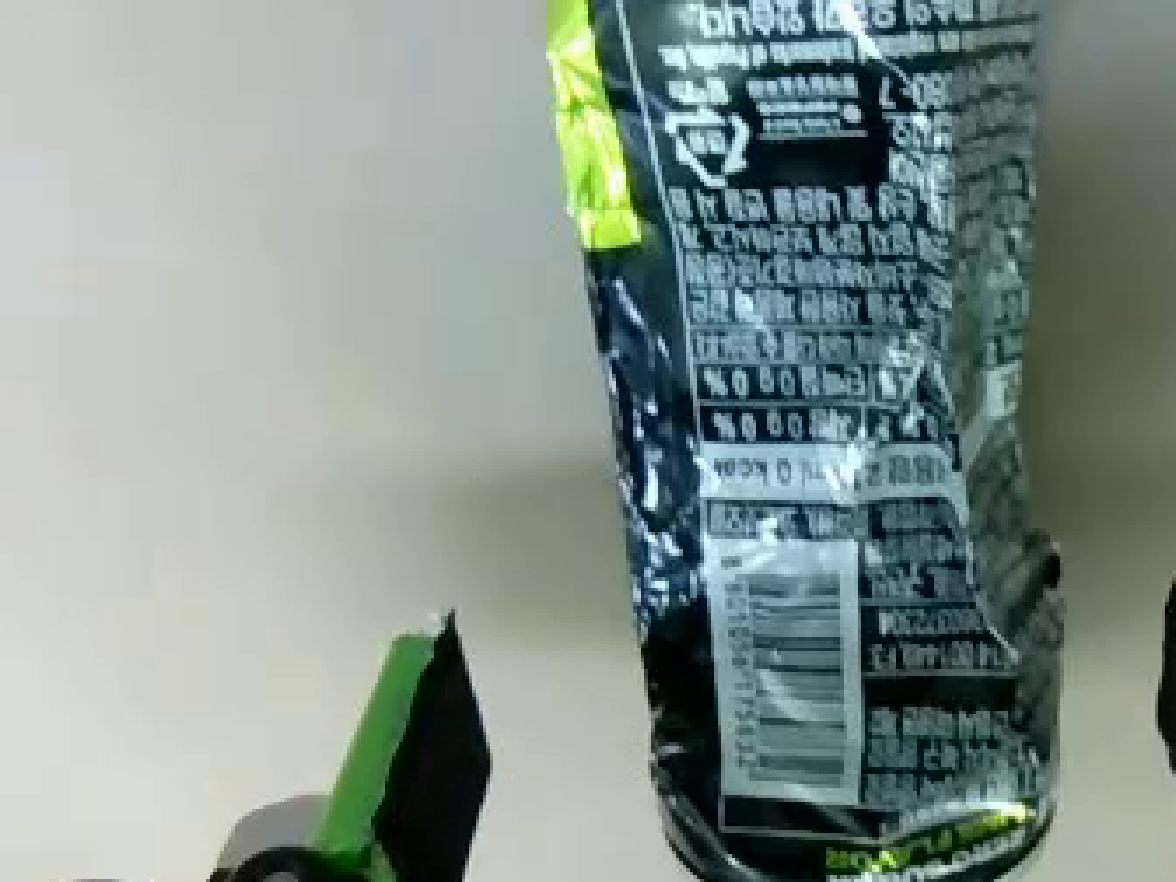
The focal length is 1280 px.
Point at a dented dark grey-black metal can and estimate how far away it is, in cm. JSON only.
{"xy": [813, 397], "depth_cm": 12.1}
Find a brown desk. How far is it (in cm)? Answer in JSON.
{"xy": [75, 253], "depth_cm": 17.3}
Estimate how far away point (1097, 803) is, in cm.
17.9
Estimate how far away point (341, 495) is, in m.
0.178
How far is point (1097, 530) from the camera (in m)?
0.165
